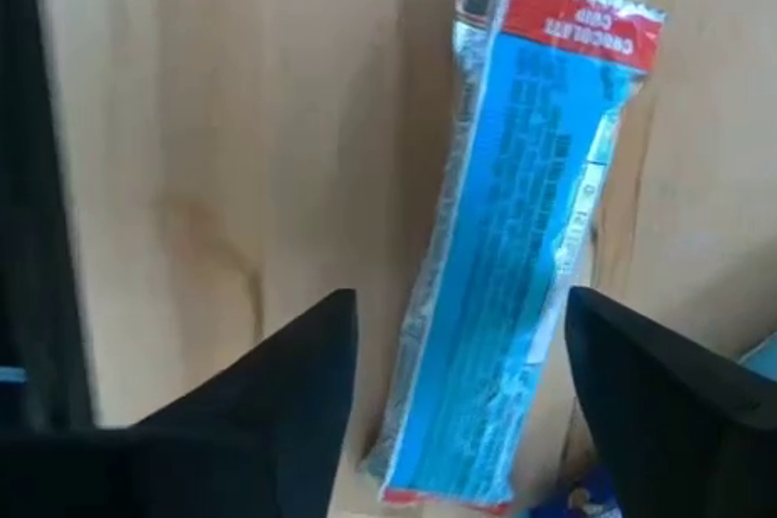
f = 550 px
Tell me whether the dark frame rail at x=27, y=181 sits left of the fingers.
Yes.
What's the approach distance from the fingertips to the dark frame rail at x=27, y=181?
Roughly 1.6 inches.
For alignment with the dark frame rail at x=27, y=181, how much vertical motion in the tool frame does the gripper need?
Up: 0.5 inches.
